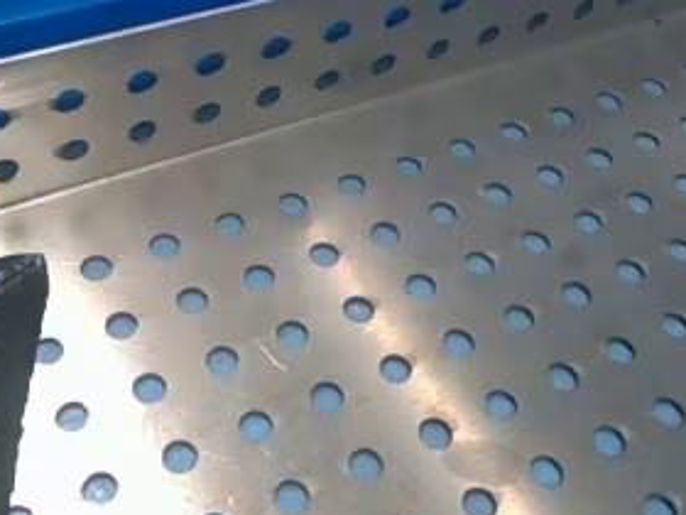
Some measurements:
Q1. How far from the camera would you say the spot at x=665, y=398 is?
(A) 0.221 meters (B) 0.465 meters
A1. (A)

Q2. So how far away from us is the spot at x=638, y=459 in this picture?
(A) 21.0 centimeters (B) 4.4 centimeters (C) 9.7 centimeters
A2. (A)

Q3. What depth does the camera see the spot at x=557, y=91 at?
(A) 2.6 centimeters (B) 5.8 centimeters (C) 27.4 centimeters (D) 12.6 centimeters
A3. (C)

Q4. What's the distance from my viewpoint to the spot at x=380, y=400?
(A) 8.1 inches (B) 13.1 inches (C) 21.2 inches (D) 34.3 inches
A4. (A)

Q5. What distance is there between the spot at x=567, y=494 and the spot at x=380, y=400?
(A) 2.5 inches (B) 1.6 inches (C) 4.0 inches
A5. (B)

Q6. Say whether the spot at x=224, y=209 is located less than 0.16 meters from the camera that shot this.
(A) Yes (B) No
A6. (B)

